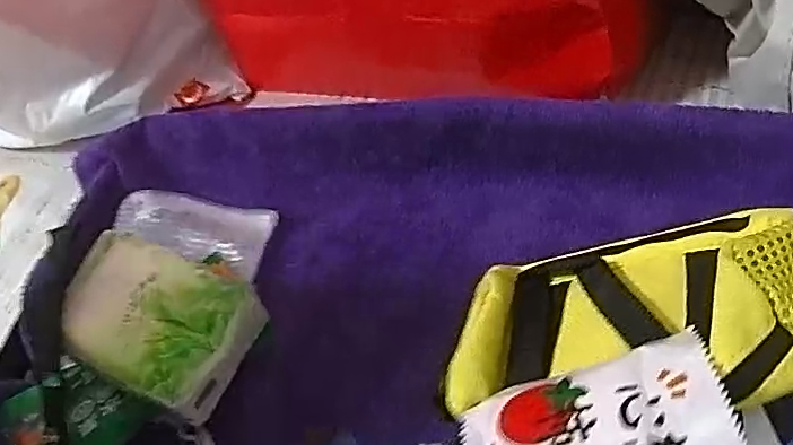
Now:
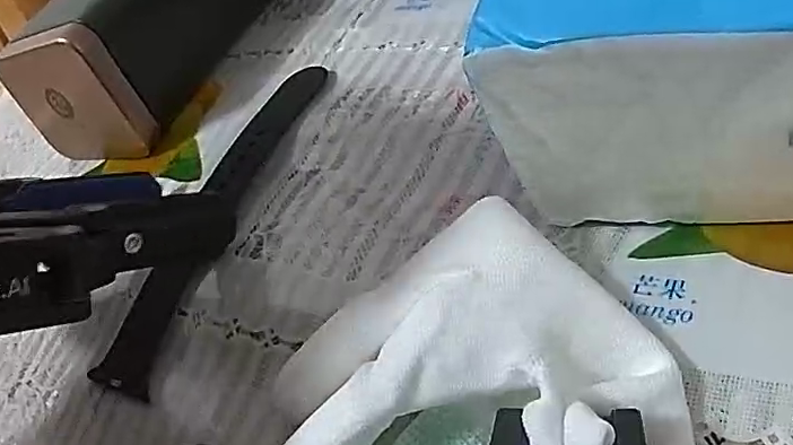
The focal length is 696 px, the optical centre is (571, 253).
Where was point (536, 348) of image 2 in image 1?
out of view
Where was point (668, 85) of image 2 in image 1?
out of view
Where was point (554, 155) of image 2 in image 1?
out of view
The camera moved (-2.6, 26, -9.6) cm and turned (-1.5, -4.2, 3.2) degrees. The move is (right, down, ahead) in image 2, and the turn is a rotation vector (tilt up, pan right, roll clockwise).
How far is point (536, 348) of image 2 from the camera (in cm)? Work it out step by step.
In image 1: out of view, so can't triangulate
Estimated depth ≈ 13.1 cm
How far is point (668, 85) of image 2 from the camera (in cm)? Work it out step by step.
In image 1: out of view, so can't triangulate
Estimated depth ≈ 12.7 cm
